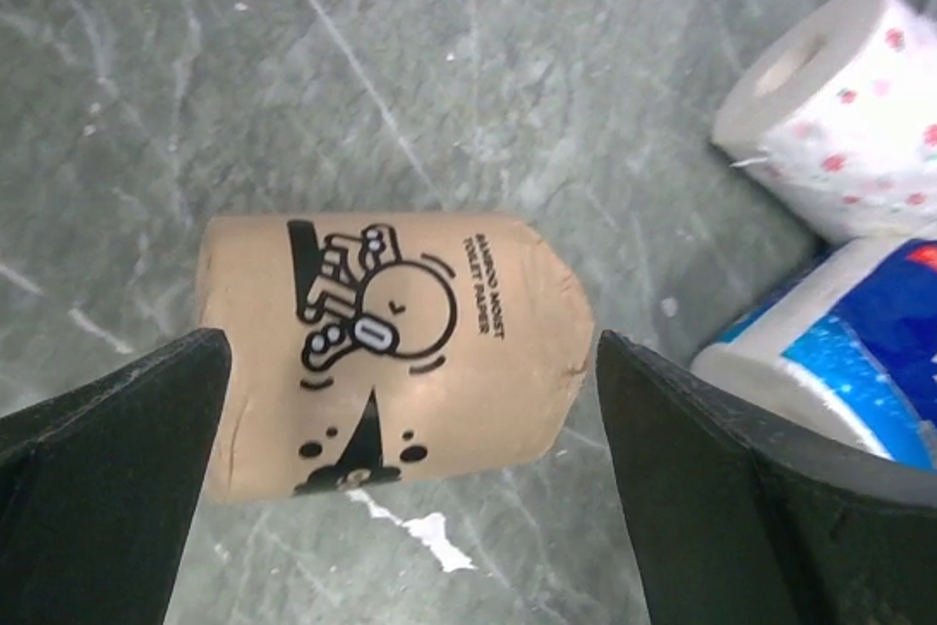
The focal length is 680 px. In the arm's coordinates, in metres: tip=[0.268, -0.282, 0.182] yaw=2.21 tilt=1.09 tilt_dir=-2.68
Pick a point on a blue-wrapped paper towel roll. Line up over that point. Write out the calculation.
Blue-wrapped paper towel roll: at (867, 354)
Where the gripper would land: (373, 365)
Offset right in the image ≈ 0.220 m
Offset up in the image ≈ 0.007 m
Image right, in the arm's axes = (cos(yaw), sin(yaw)) = (cos(2.21), sin(2.21)) = (-0.597, 0.803)
Image up, in the arm's axes = (-sin(yaw), cos(yaw)) = (-0.803, -0.597)
Move = offset right · image right + offset up · image up = 0.220 · (-0.597, 0.803) + 0.007 · (-0.803, -0.597) = (-0.137, 0.172) m
New position = tip + move = (0.268, -0.282) + (-0.137, 0.172) = (0.131, -0.110) m
Length of the move = √((-0.137)² + 0.172²) = 0.220 m
Lined up to begin with (within 0.02 m)? 0.220 ≥ 0.02, so no
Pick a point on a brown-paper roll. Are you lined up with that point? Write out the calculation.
Brown-paper roll: at (409, 347)
Where the gripper would land: (373, 365)
Offset right in the image ≈ 0.012 m
Offset up in the image ≈ 0.006 m
Image right, in the arm's axes = (cos(yaw), sin(yaw)) = (cos(2.21), sin(2.21)) = (-0.597, 0.803)
Image up, in the arm's axes = (-sin(yaw), cos(yaw)) = (-0.803, -0.597)
Move = offset right · image right + offset up · image up = 0.012 · (-0.597, 0.803) + 0.006 · (-0.803, -0.597) = (-0.012, 0.006) m
New position = tip + move = (0.268, -0.282) + (-0.012, 0.006) = (0.256, -0.276) m
Length of the move = √((-0.012)² + 0.006²) = 0.013 m
Lined up (within 0.02 m)? 0.013 < 0.02, so yes
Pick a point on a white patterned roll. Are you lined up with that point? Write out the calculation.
White patterned roll: at (858, 115)
Where the gripper would land: (373, 365)
Offset right in the image ≈ 0.228 m
Offset up in the image ≈ 0.118 m
Image right, in the arm's axes = (cos(yaw), sin(yaw)) = (cos(2.21), sin(2.21)) = (-0.597, 0.803)
Image up, in the arm's axes = (-sin(yaw), cos(yaw)) = (-0.803, -0.597)
Move = offset right · image right + offset up · image up = 0.228 · (-0.597, 0.803) + 0.118 · (-0.803, -0.597) = (-0.231, 0.113) m
New position = tip + move = (0.268, -0.282) + (-0.231, 0.113) = (0.037, -0.169) m
Length of the move = √((-0.231)² + 0.113²) = 0.257 m
Lined up (within 0.02 m)? 0.257 ≥ 0.02, so no
